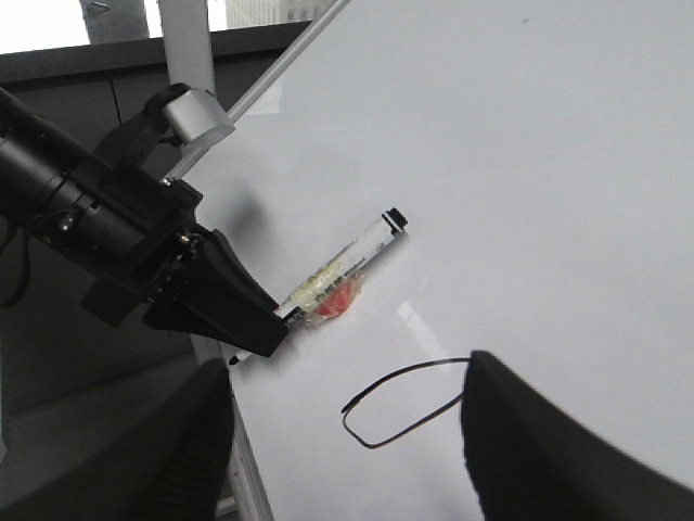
Between pixel 144,152 and pixel 448,71, the one that lies farther from the camera is pixel 448,71.
Between pixel 352,74 and pixel 624,59, the one that lies farther from the camera is pixel 352,74.
Between pixel 76,397 and pixel 641,300, the one that lies farther from the camera is pixel 76,397.
